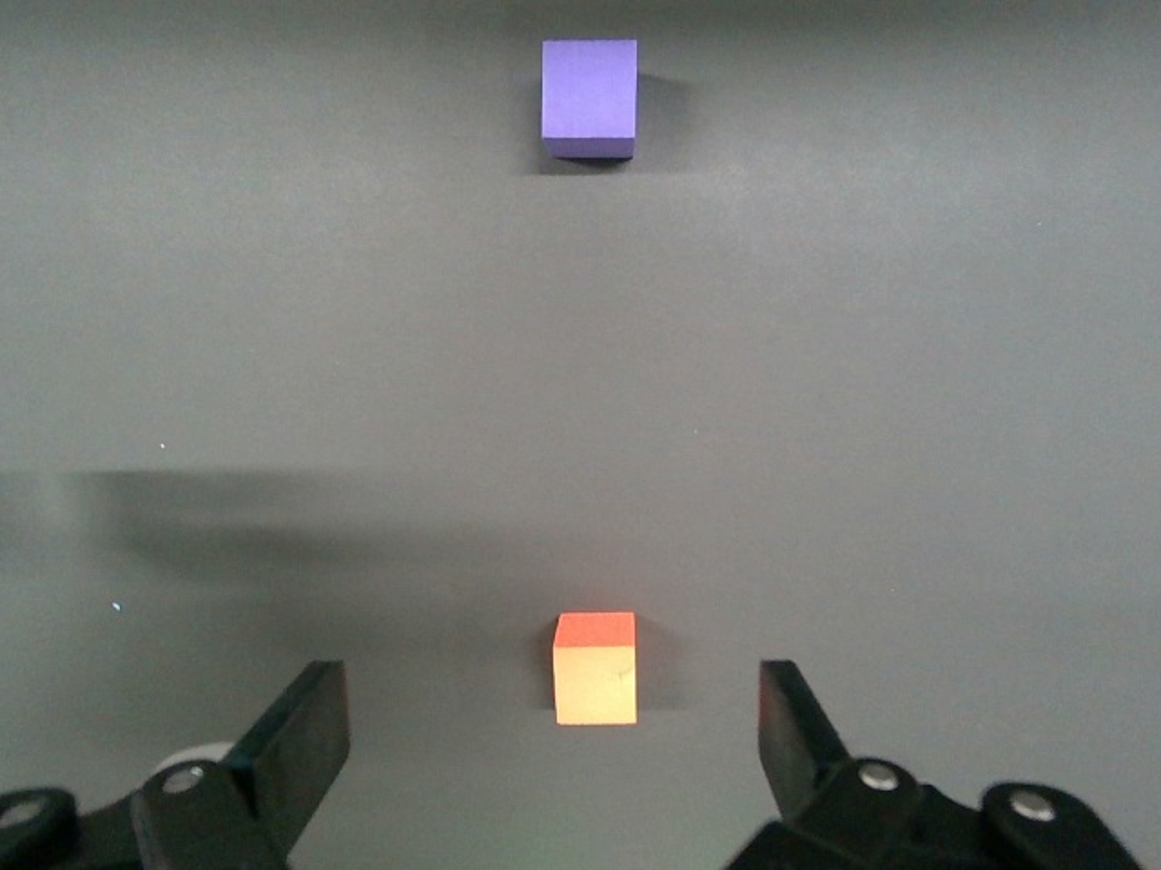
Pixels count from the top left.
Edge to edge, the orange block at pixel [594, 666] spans 6 cm.
